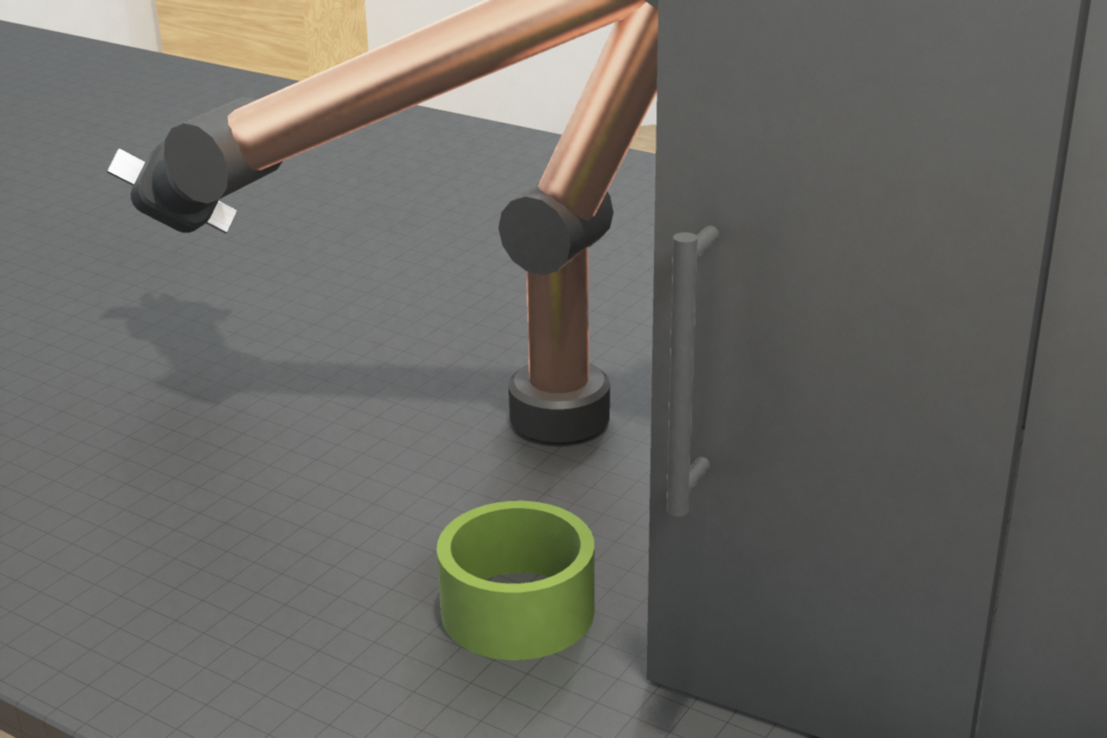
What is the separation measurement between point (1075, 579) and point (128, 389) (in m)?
0.727

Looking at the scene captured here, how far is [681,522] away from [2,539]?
46.6 cm

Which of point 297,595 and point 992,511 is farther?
point 297,595

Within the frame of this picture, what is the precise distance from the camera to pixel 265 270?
1.345 meters

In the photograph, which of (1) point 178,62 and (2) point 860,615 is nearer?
(2) point 860,615

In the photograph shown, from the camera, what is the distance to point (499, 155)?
1585 mm

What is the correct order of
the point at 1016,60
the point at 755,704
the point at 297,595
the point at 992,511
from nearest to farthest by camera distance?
the point at 1016,60 < the point at 992,511 < the point at 755,704 < the point at 297,595

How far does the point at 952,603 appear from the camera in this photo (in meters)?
0.733

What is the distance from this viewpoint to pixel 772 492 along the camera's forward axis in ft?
2.478

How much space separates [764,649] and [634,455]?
0.283m

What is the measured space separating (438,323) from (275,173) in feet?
1.279

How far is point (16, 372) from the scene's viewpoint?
3.894 ft

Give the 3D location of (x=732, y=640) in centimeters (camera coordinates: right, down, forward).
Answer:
(9.5, 14.4, 81.0)

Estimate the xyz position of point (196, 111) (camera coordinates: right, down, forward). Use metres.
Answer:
(-0.401, -0.289, 1.719)

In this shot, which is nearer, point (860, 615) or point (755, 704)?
point (860, 615)

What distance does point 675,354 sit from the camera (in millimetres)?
704

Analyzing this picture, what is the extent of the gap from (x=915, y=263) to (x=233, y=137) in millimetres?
511

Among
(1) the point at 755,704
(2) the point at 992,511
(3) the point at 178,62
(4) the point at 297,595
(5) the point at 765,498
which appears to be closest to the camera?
(2) the point at 992,511

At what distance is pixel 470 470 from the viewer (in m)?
1.052

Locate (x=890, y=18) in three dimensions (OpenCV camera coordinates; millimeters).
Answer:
(137, -143, 623)

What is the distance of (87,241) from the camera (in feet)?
4.612

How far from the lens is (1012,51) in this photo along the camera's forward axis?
1.986ft

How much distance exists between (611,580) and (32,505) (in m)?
0.395
